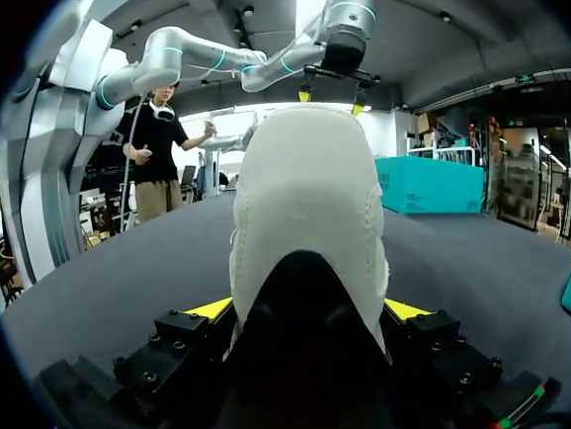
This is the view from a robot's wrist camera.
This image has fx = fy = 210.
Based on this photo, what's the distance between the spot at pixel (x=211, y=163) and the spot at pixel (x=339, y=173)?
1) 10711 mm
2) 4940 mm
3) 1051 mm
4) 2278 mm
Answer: 4)
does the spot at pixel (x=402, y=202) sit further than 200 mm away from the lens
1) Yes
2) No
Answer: 1)
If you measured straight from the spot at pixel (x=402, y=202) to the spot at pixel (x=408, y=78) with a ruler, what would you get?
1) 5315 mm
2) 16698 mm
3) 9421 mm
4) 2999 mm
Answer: 1)
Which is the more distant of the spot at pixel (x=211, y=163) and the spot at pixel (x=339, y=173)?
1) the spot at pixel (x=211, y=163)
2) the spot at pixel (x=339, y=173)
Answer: 1)
